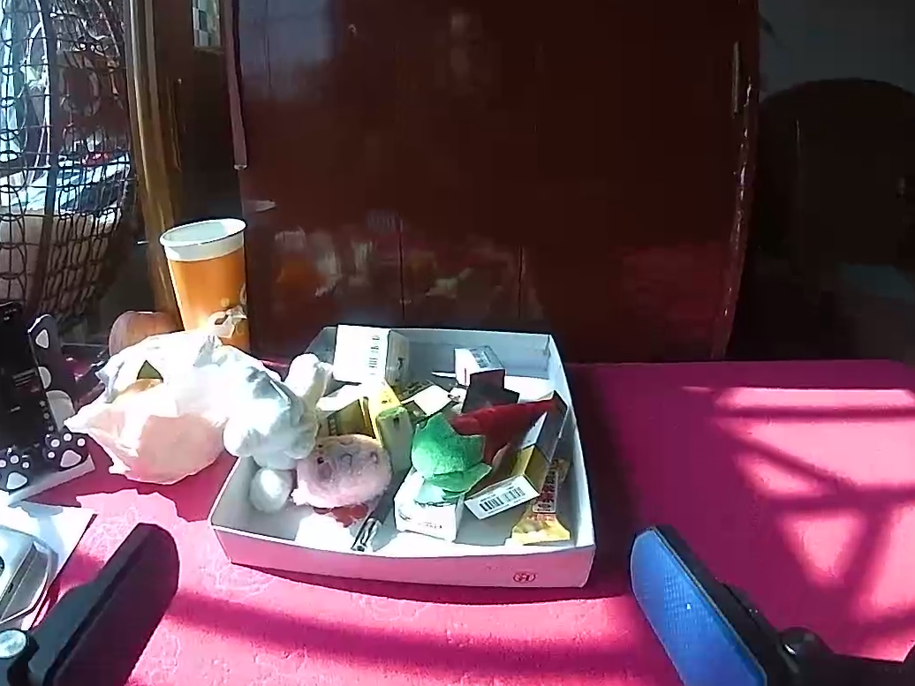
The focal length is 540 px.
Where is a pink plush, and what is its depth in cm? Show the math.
Pixel: (341, 469)
Endpoints: (296, 472), (391, 472)
Span in pixels = 391 - 296 = 95 px
Real span ≈ 7.0 cm
Depth = focal length · real span / span in pixels = 540 · 7.0 / 95 = 39.8 cm
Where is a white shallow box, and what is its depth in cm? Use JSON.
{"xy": [411, 561], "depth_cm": 31.6}
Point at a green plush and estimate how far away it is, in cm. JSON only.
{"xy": [443, 448], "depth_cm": 35.2}
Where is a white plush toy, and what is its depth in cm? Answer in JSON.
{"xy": [255, 408], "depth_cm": 36.6}
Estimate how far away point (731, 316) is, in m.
0.55
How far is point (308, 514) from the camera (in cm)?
39.8
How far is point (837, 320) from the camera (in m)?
1.22
